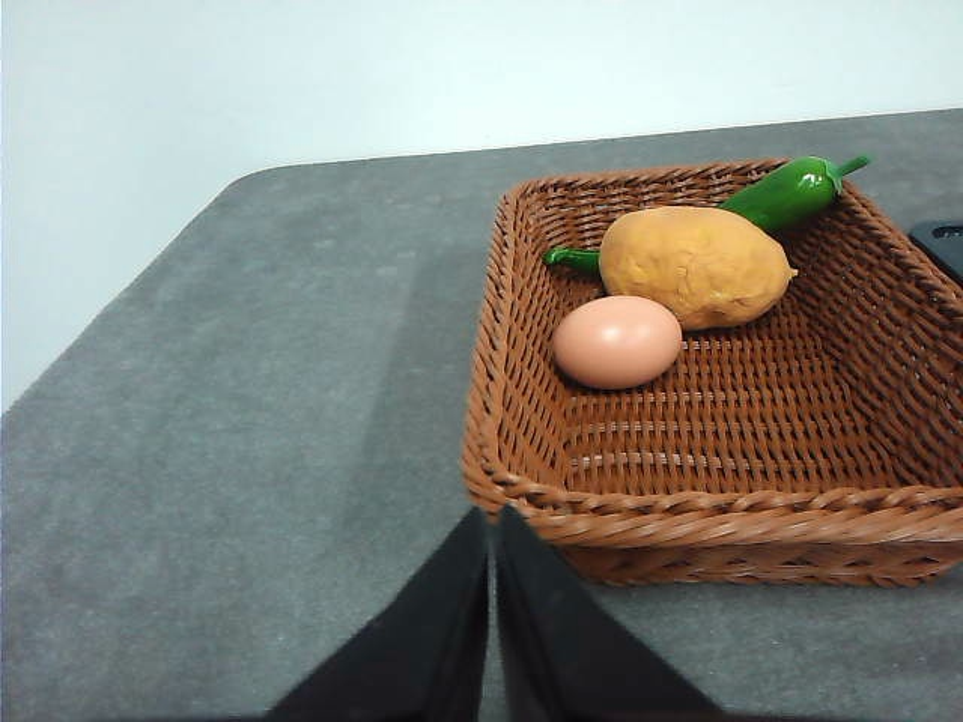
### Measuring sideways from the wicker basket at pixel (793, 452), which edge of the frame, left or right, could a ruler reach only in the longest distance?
left

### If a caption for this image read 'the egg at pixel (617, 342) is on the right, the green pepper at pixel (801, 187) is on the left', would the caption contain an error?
yes

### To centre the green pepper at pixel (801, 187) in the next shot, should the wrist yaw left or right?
right

